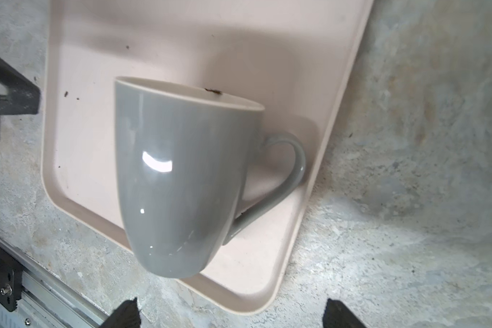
- is the grey handle over 0.01 m off the gripper axis?
- Yep
- i need to know: does the mug go farther from the camera or closer to the camera when it's moved to the grey handle?
- Farther
- In this image, should the gripper shift left or right to widen the gap between itself and the mug?
- Right
- Toward the mug, does the grey handle need to move up or down in the image?
- Up
